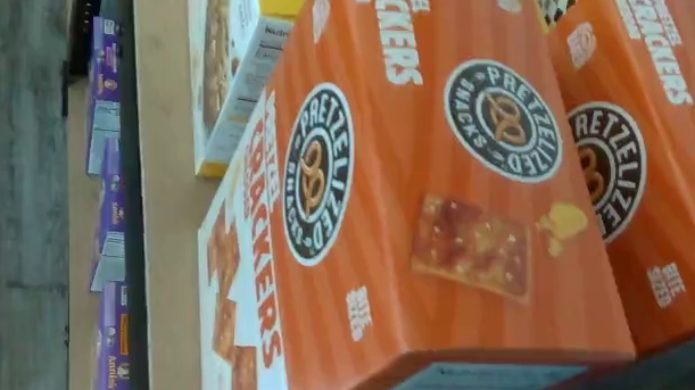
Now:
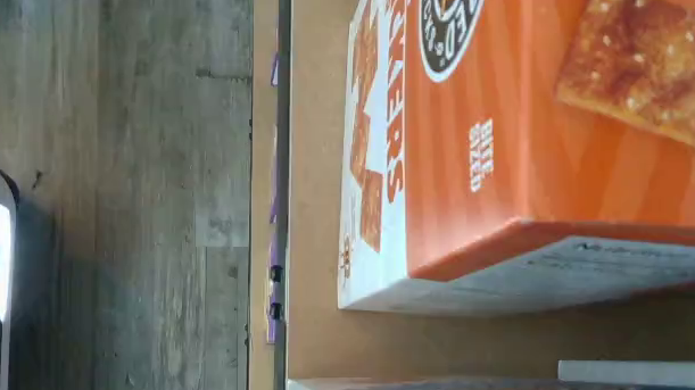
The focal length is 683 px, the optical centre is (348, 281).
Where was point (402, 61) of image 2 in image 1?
[269, 254]
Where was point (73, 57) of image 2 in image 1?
out of view
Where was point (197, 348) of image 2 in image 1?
out of view
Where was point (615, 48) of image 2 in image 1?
[443, 234]
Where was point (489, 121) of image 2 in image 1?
[363, 287]
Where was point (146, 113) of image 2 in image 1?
out of view
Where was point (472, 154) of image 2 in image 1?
[351, 313]
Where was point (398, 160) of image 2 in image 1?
[274, 331]
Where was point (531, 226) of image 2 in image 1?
[408, 357]
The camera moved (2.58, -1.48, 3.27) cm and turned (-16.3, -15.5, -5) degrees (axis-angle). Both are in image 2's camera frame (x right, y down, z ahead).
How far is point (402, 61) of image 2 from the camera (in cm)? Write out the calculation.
Same point in image 1: (269, 254)
Lens distortion: small
Without the rotation = (269, 254) rotated by (16.3, 15.5, 5) degrees = (469, 51)
Parallax in x = 469 - 402 = 67 px
Pixels from centre = 469 - 348 = 121 px
Depth = (focal length × move right - pixels from centre × move ahead) / parallax = (683 × 2.58 - 121 × 3.27) / 67 = (1762.14 - 395.67) / 67 = 1366.47 / 67 = 20.4 cm
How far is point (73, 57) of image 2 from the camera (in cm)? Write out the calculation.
Same point in image 1: out of view, so can't triangulate
Depth by eye ≈ 101.2 cm
